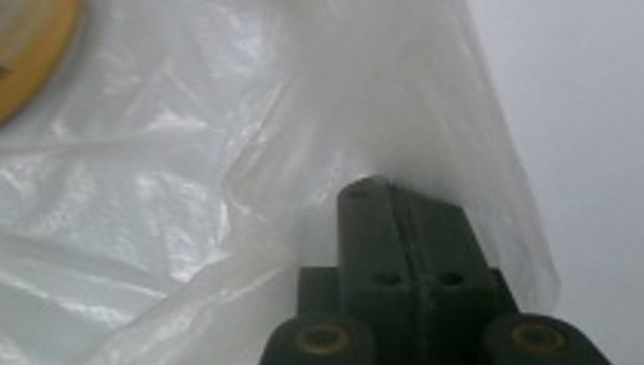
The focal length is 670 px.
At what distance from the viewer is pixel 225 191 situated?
0.335ft

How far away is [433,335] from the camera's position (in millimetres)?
77

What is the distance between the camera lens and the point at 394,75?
0.113 m

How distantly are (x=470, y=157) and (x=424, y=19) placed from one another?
0.029 meters

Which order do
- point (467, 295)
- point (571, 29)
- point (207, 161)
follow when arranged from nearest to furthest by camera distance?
point (467, 295) < point (207, 161) < point (571, 29)

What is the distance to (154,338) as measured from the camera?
9.4 cm

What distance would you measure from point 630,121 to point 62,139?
10.6 cm

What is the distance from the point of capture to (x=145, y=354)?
0.307 ft

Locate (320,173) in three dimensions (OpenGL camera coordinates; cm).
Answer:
(0.0, 0.1, -10.8)

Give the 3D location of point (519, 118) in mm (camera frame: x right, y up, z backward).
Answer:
(37, 12, -125)

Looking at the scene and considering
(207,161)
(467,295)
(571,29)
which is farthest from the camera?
(571,29)

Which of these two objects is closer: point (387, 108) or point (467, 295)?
point (467, 295)

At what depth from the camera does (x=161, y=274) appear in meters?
0.097

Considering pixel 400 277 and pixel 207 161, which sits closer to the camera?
pixel 400 277

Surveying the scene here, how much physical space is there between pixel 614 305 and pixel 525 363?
2.24 inches

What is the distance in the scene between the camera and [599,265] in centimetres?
11.7

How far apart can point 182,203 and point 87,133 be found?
3.4 cm

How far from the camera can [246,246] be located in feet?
0.323

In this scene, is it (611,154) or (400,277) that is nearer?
(400,277)

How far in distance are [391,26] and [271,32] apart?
0.021 metres

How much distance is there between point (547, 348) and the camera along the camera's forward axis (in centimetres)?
6.9

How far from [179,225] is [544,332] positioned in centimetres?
5.4

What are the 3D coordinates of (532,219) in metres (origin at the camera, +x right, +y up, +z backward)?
(0.038, -0.007, -0.121)
